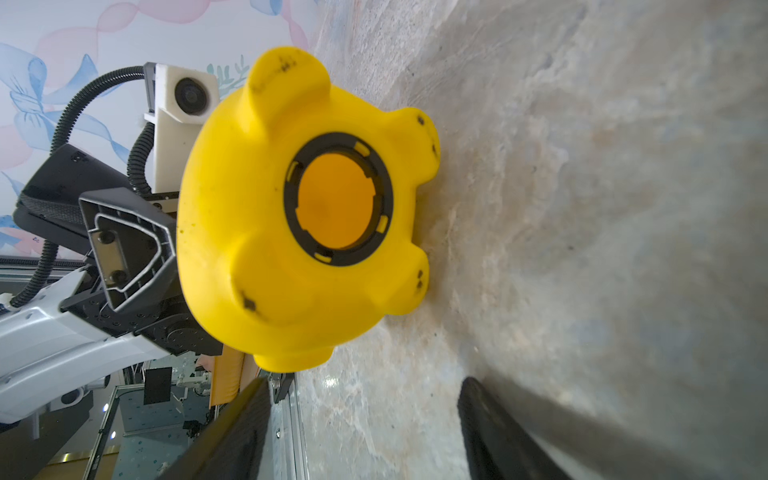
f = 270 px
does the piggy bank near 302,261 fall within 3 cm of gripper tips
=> No.
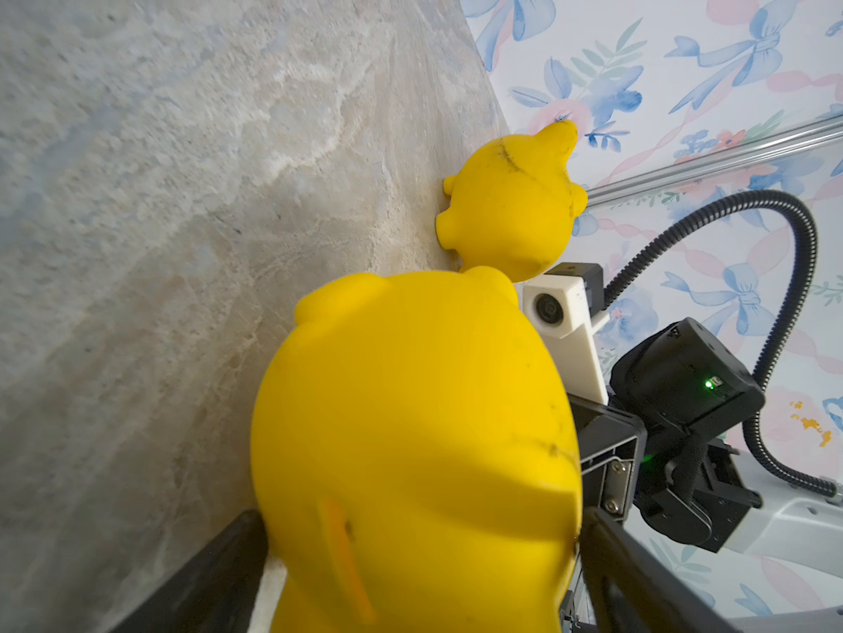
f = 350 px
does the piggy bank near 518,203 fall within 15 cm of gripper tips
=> No.
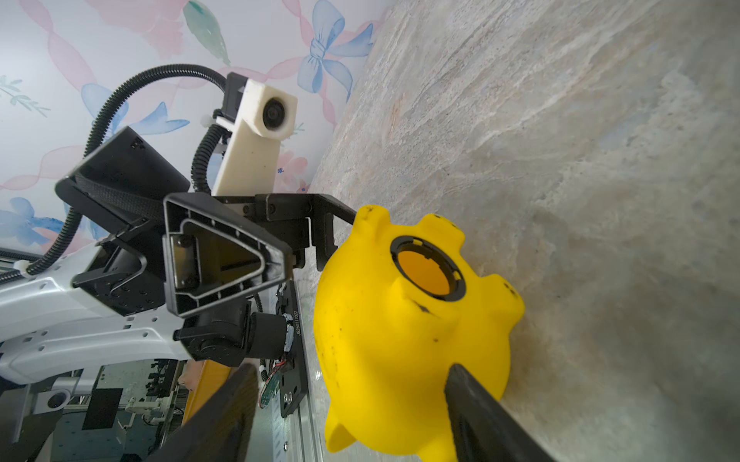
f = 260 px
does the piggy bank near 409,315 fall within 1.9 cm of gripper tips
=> No.
